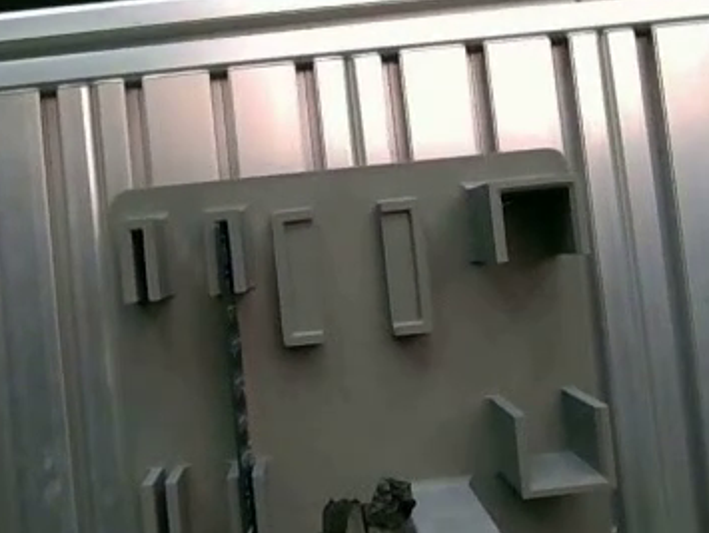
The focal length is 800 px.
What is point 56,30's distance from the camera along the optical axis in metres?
0.35

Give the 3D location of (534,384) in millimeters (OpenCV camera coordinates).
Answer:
(79, 52, 364)

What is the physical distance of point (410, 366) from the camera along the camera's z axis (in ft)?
1.18

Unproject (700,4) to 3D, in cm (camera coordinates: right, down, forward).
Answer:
(16.2, -12.3, 37.0)

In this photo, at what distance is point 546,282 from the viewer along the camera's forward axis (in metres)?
0.36

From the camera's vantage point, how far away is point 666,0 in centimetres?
36.9

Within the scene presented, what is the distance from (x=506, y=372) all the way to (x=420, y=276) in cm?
6.0

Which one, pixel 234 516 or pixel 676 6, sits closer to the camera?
pixel 234 516

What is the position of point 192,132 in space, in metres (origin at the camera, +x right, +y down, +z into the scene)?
(-0.074, -0.061, 0.356)

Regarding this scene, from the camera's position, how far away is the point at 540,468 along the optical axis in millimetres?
346

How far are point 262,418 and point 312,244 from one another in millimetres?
80

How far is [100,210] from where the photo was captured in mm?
354

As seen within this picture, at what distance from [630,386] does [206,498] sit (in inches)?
7.75

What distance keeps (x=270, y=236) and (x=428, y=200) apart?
0.238ft

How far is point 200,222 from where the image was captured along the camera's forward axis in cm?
35.1

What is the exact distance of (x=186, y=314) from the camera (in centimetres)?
35.3

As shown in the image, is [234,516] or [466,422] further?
[466,422]

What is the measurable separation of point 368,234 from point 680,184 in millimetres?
147

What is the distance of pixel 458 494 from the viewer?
13.73 inches

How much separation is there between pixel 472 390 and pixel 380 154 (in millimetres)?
113

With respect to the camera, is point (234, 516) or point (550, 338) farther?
point (550, 338)
